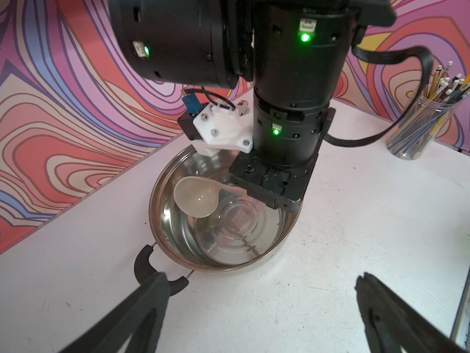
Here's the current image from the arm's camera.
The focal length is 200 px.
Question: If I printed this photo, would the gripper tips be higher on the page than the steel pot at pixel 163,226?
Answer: Nope.

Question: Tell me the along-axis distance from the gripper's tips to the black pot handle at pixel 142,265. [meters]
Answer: 0.123 m.

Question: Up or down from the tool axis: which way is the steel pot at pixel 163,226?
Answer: Down.

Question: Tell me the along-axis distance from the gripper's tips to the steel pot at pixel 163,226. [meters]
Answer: 0.185 m.

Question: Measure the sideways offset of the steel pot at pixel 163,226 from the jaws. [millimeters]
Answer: 161 mm left.

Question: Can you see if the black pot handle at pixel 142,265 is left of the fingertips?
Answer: Yep.

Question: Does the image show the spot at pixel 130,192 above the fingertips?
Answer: Yep.

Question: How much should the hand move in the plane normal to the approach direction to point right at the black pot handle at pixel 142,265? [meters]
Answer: 0.164 m left, 0.136 m down.

